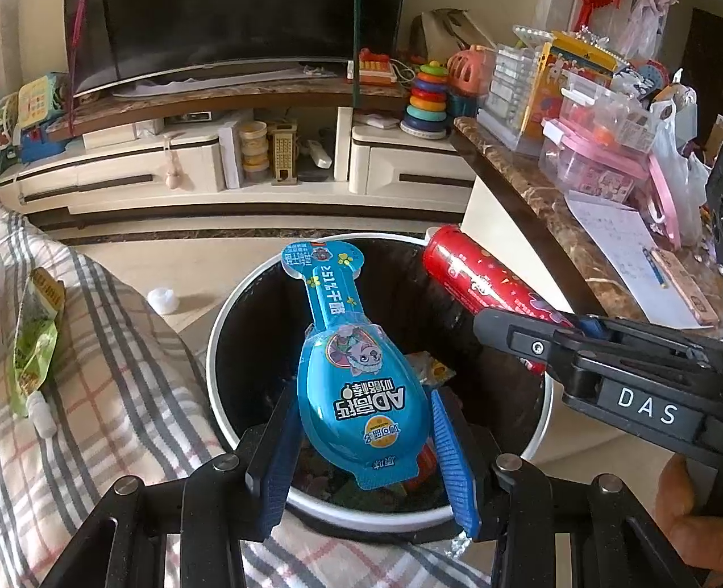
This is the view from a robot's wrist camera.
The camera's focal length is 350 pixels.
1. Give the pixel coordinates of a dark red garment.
This photo doesn't show any dark red garment.
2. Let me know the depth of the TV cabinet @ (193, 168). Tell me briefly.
Around 94.5cm.
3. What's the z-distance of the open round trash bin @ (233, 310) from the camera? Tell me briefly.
Around 20.0cm.
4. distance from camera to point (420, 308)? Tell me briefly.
It's 28.2cm away.
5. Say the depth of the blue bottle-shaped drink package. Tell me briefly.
About 11.0cm from the camera.
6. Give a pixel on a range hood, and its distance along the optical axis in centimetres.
I'd need a view that shows the range hood, and this one doesn't.
